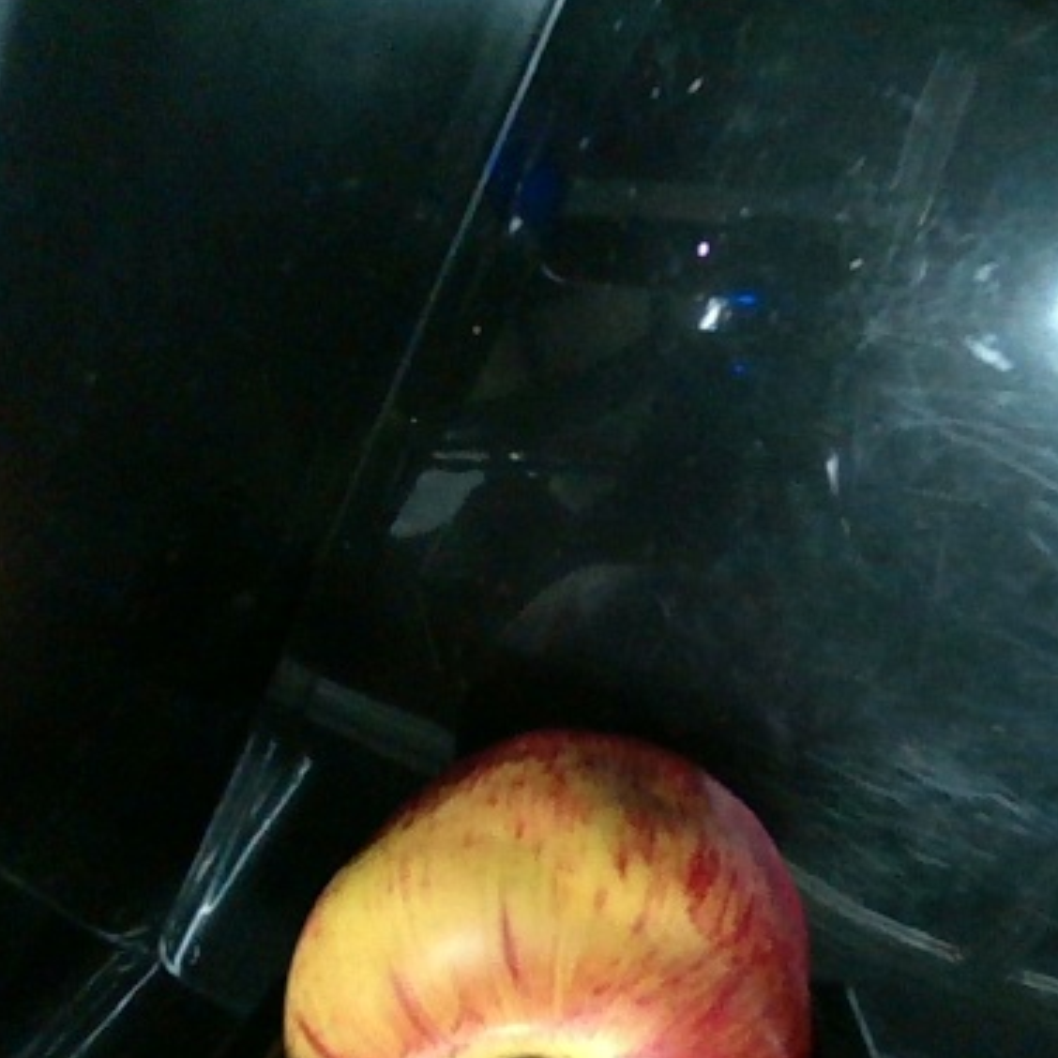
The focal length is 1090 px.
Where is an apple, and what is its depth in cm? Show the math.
Location: (547, 989)
Endpoints: (285, 1022), (808, 1022)
Apparent size = 808 - 285 = 523 px
True size ≈ 6.4 cm
Depth = focal length × true size / apparent size = 1090 × 6.4 / 523 = 13.3 cm
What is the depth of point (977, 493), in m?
0.16
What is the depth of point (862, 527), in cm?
16.8
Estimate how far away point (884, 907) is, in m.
0.19
